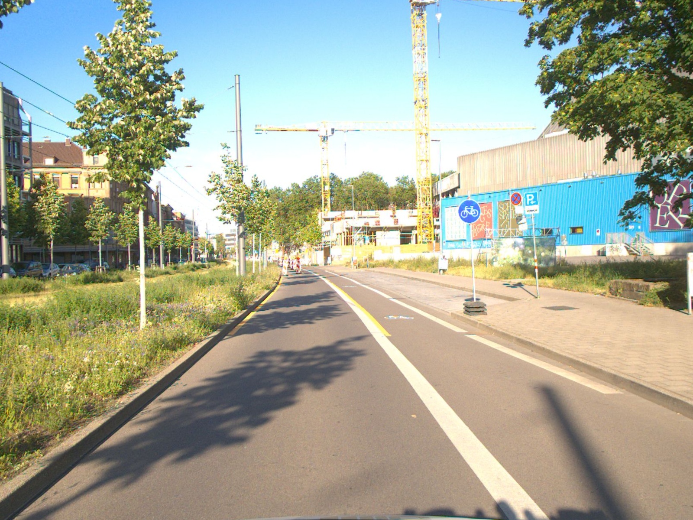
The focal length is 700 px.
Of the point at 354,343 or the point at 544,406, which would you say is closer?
the point at 544,406

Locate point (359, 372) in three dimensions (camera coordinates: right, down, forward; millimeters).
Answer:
(174, 1423, 9297)

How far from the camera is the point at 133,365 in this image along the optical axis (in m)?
8.56

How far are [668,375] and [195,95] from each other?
9.41 metres

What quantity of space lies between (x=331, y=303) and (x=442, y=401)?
15.8 meters

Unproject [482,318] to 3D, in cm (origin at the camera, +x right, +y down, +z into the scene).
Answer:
(315, 130, 1628)

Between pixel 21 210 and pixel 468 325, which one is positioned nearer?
pixel 468 325

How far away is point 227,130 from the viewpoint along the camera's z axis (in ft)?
113

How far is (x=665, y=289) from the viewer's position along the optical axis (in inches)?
694

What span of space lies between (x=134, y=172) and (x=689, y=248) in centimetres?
1153

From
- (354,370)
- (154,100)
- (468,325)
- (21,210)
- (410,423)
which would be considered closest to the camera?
(410,423)

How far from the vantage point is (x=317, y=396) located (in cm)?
769

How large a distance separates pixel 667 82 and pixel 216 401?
14.2m

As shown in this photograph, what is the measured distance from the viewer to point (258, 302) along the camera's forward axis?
75.3 feet

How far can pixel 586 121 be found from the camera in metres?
20.2

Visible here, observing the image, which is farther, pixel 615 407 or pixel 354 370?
pixel 354 370

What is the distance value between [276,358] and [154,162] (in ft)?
16.3

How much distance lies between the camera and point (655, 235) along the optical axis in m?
67.7

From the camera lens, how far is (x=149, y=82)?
13264 millimetres

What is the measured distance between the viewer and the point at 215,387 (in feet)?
26.8

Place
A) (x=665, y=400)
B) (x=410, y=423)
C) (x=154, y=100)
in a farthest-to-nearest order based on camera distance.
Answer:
(x=154, y=100), (x=665, y=400), (x=410, y=423)

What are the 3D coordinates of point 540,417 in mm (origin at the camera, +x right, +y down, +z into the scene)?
(1881, 1454, 6819)

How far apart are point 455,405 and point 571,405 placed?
1189 mm
